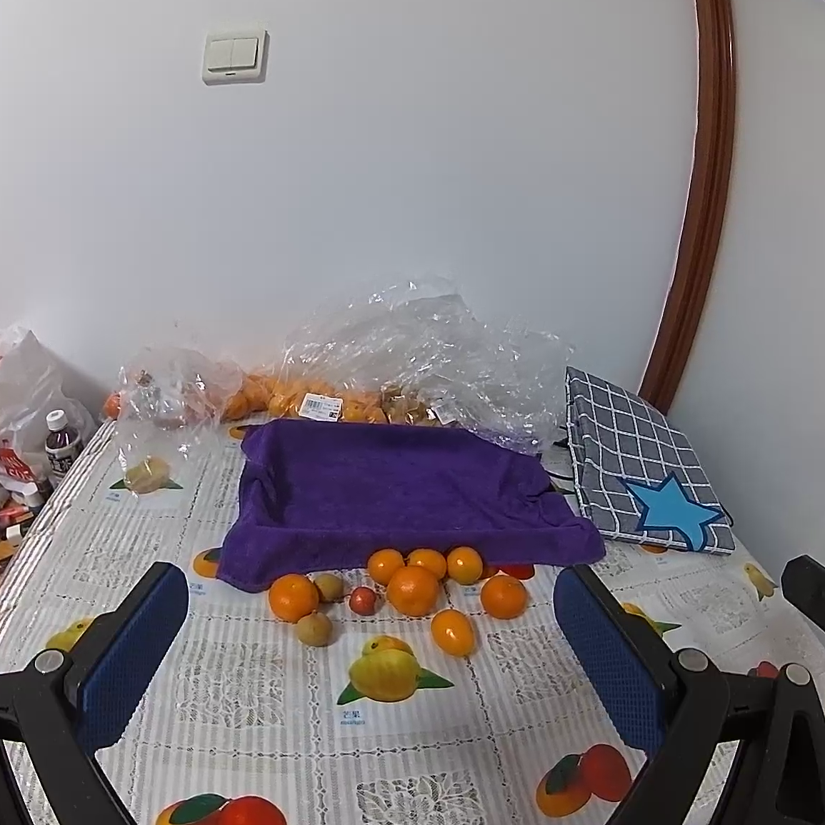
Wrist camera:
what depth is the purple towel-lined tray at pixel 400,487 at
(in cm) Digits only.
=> 50.7
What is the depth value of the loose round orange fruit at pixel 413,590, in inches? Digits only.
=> 13.3
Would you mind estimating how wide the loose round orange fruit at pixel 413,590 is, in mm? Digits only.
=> 43
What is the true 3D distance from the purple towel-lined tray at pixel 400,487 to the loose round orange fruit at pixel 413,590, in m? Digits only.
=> 0.182
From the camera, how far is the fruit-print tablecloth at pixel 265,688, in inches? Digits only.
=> 10.7
